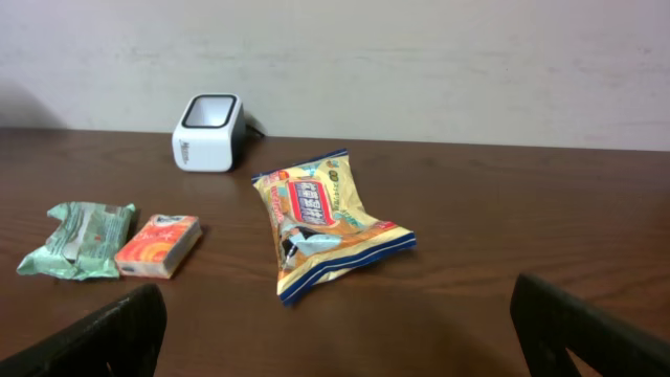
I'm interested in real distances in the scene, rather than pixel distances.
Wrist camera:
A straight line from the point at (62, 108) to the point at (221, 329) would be twenty-five inches long.
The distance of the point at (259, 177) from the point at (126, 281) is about seven inches.
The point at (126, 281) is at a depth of thirteen inches.
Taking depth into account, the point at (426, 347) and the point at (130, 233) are thirteen inches apart.
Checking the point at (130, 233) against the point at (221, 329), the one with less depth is the point at (221, 329).
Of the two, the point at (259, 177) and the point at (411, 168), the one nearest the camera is the point at (259, 177).
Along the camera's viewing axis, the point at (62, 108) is twenty-five inches out.
